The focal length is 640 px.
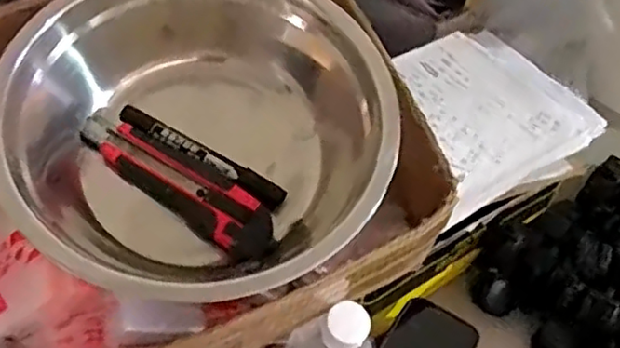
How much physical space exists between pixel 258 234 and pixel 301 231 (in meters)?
0.029

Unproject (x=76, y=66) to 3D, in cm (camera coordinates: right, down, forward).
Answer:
(-16.3, -7.5, 44.6)

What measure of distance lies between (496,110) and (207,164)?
16.81 inches

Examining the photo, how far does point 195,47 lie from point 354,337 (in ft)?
0.780

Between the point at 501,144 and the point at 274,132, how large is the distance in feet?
1.064

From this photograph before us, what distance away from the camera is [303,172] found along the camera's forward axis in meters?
0.487

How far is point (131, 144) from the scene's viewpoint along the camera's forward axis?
0.455 meters

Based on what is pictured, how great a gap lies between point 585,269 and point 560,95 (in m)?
0.227

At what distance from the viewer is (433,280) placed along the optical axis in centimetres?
71.1

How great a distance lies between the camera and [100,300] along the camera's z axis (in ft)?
1.298

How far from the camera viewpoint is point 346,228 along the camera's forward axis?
0.377 meters

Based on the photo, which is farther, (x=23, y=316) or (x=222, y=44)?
(x=222, y=44)

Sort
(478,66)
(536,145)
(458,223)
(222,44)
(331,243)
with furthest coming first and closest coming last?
(478,66) > (536,145) > (458,223) > (222,44) > (331,243)

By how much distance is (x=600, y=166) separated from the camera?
2.829 ft

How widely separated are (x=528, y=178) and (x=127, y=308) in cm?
46.9

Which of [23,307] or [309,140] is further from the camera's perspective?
[309,140]

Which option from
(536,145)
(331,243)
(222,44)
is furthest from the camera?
(536,145)

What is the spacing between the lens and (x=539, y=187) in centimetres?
71.3

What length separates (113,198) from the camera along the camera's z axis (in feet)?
1.458

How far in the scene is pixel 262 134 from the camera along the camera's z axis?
0.488 metres

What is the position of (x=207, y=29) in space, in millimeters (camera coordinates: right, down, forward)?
(-74, -104, 460)

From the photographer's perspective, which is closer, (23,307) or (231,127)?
(23,307)

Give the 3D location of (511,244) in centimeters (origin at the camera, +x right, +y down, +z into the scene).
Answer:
(21.9, 7.7, 69.5)
